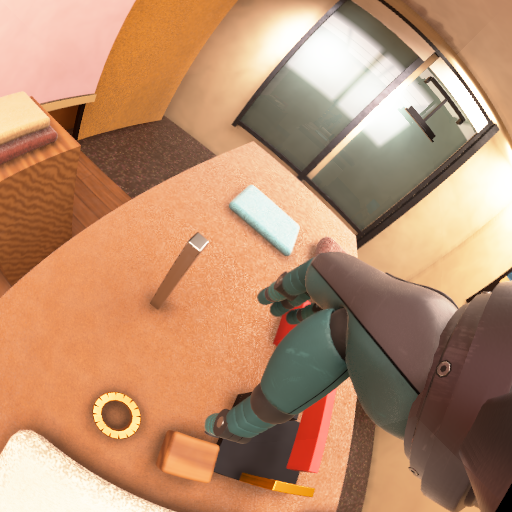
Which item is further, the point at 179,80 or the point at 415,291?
the point at 179,80

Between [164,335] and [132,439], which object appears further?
[164,335]

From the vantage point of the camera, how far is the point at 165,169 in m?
1.969

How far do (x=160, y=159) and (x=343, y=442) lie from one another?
2397 millimetres

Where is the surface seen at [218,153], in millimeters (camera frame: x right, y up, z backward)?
(-453, 1238, -2654)

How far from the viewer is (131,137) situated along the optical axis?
192.3 centimetres

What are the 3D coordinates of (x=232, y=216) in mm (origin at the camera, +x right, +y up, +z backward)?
(-79, 133, -788)

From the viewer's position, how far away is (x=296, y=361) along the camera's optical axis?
0.078 metres

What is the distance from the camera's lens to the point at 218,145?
2594 mm

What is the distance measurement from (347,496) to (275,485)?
1.870 metres

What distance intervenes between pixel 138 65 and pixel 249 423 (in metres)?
2.268

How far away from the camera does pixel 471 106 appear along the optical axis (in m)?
1.323

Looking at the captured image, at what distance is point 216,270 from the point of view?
2.013 ft

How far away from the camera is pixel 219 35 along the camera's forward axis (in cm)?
178.8

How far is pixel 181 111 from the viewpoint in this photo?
8.044ft

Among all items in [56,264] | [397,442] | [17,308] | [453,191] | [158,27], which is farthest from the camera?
[453,191]

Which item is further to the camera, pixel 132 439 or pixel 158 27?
pixel 158 27

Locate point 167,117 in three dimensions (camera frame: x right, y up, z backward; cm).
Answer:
(-113.9, 178.2, -254.1)

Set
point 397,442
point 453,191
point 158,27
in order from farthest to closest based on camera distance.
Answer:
point 453,191, point 397,442, point 158,27

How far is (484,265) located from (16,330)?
10.634 feet

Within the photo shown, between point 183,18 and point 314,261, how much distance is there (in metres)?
2.317

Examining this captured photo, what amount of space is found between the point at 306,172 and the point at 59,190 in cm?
225.1

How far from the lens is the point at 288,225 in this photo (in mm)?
913
